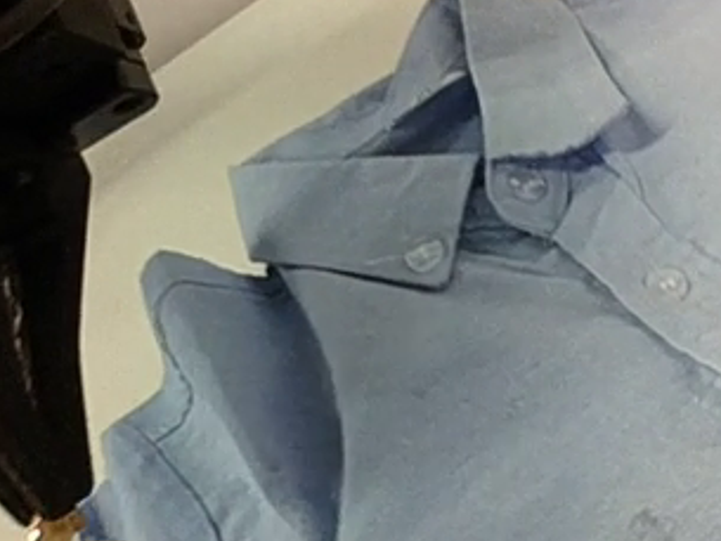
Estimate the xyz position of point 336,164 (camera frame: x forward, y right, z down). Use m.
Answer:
(0.284, -0.008, -0.037)

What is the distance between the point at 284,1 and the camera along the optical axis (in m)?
0.461

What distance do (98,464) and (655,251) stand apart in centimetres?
20.5

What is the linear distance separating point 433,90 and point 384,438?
0.477ft

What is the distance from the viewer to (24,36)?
0.138 meters

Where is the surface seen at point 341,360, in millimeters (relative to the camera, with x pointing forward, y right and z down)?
(220, -5, 24)

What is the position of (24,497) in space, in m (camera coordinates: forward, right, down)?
(0.149, -0.067, 0.045)

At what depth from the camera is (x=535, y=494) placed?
17.4 cm

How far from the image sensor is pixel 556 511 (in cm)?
17.0

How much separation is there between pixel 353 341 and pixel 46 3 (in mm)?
126

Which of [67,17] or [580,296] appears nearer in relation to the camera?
[67,17]

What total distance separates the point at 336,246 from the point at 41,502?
0.448 feet

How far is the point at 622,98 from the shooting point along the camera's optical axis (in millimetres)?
247

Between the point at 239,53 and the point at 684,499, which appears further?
the point at 239,53

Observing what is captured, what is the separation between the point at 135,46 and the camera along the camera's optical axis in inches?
6.83

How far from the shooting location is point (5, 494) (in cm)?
14.8

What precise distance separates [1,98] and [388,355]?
118 mm

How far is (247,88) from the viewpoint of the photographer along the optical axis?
0.407 meters

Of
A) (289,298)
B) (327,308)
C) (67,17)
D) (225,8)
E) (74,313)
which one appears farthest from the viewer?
(225,8)

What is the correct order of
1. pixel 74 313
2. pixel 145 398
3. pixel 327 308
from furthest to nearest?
pixel 145 398 > pixel 327 308 > pixel 74 313

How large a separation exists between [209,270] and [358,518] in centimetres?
11.9

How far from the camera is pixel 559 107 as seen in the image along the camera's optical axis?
0.252 meters

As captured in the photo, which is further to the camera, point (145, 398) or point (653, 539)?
point (145, 398)
